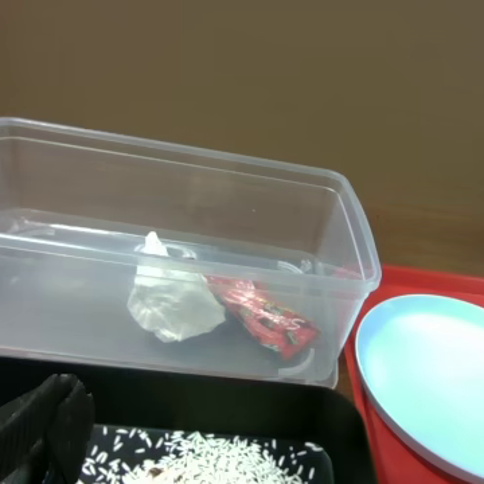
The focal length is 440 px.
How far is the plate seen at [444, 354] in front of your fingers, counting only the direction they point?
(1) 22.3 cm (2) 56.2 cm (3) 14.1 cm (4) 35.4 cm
1
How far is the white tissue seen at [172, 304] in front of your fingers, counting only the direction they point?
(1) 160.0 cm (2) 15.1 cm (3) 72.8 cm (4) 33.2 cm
2
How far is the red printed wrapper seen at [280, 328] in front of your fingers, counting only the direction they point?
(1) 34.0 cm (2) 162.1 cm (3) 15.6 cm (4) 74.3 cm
3
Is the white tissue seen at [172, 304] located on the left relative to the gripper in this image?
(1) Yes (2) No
1
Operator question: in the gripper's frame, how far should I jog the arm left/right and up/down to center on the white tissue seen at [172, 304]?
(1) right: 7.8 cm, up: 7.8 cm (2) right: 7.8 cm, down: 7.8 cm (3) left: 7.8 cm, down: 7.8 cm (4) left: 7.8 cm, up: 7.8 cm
3
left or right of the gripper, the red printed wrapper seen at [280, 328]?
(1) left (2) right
1
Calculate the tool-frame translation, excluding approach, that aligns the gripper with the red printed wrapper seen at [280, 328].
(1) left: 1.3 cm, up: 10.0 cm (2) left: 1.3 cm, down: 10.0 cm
2
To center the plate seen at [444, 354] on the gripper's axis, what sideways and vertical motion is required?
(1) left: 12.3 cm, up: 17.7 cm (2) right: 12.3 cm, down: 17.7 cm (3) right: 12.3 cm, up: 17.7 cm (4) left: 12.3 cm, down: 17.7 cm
2
